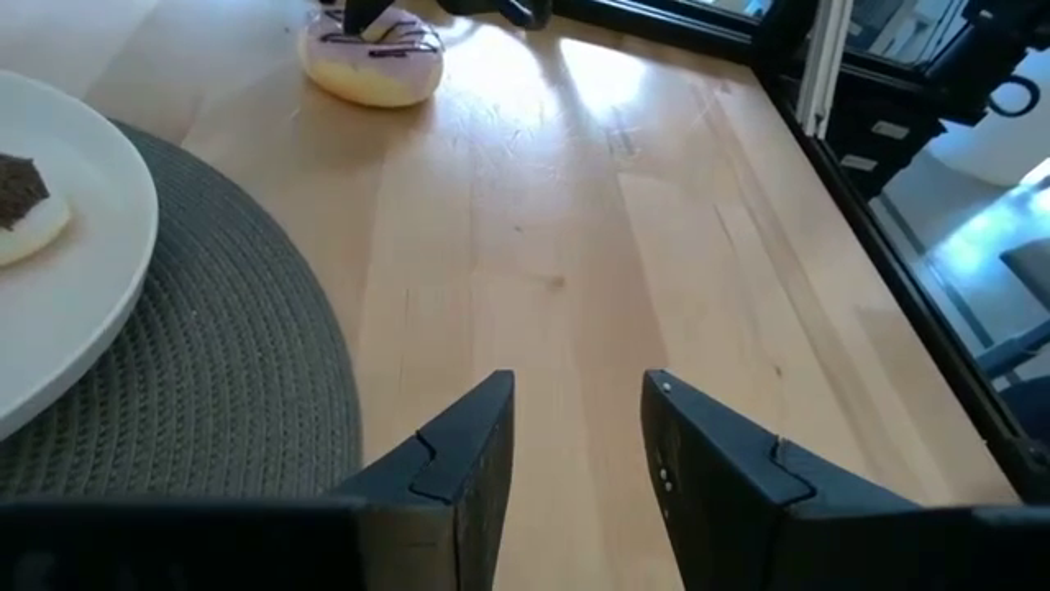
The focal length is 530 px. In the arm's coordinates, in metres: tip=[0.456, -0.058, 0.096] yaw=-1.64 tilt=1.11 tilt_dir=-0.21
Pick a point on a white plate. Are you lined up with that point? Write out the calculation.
White plate: pixel (71, 288)
Going straight down, the gripper lands at: (481, 541)
Offset right in the image ≈ -0.154 m
Offset up in the image ≈ 0.068 m
Image right, in the arm's axes = (cos(yaw), sin(yaw)) = (cos(-1.64), sin(-1.64)) = (-0.069, -0.998)
Image up, in the arm's axes = (-sin(yaw), cos(yaw)) = (0.998, -0.069)
Move = offset right × image right + offset up × image up = -0.154 × (-0.069, -0.998) + 0.068 × (0.998, -0.069) = (0.078, 0.149) m
New position = tip + move = (0.456, -0.058) + (0.078, 0.149) = (0.534, 0.091) m
Length of the move = √(0.078² + 0.149²) = 0.168 m
Lined up (within 0.02 m)? 0.168 ≥ 0.02, so no
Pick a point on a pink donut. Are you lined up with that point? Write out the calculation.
Pink donut: pixel (381, 73)
Going straight down, the gripper lands at: (481, 541)
Offset right in the image ≈ -0.080 m
Offset up in the image ≈ 0.238 m
Image right, in the arm's axes = (cos(yaw), sin(yaw)) = (cos(-1.64), sin(-1.64)) = (-0.069, -0.998)
Image up, in the arm's axes = (-sin(yaw), cos(yaw)) = (0.998, -0.069)
Move = offset right × image right + offset up × image up = -0.080 × (-0.069, -0.998) + 0.238 × (0.998, -0.069) = (0.243, 0.063) m
New position = tip + move = (0.456, -0.058) + (0.243, 0.063) = (0.699, 0.005) m
Length of the move = √(0.243² + 0.063²) = 0.251 m
Lined up (within 0.02 m)? 0.251 ≥ 0.02, so no
